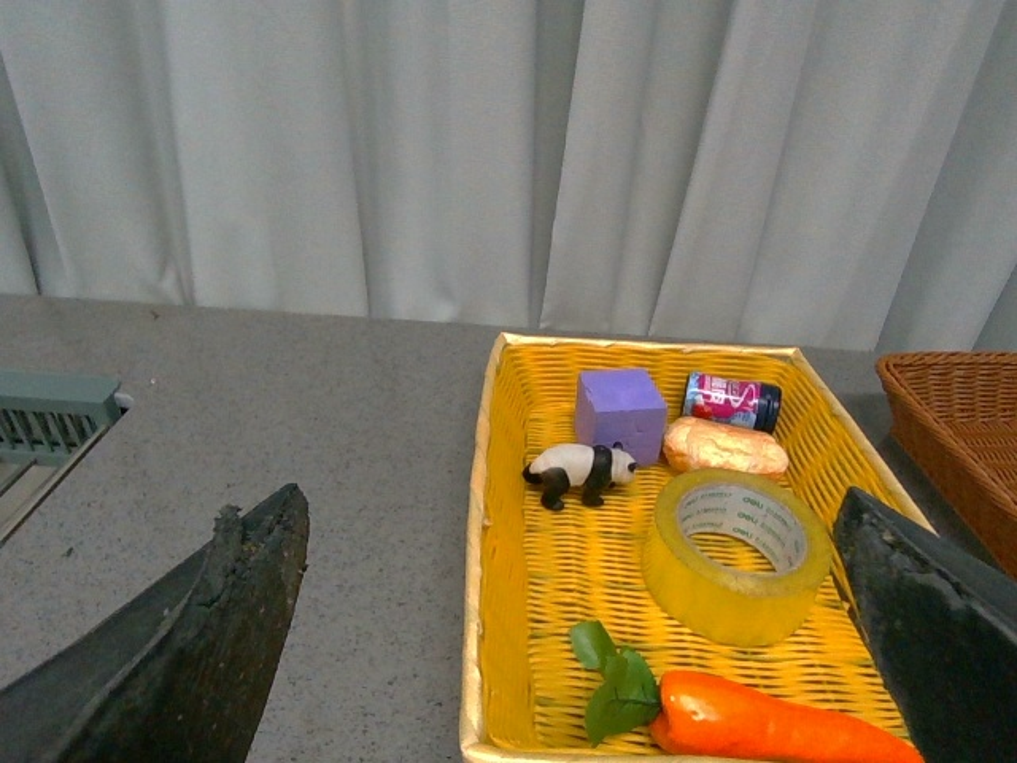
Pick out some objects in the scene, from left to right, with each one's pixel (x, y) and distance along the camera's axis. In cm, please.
1. gray dish rack: [48, 422]; 59.1 cm
2. yellow bin: [533, 573]; 42.9 cm
3. toy panda: [560, 468]; 46.8 cm
4. purple cube: [623, 406]; 49.4 cm
5. bread roll: [690, 442]; 49.3 cm
6. orange toy carrot: [693, 712]; 31.9 cm
7. yellow tape roll: [722, 604]; 37.5 cm
8. brown wicker basket: [955, 414]; 60.1 cm

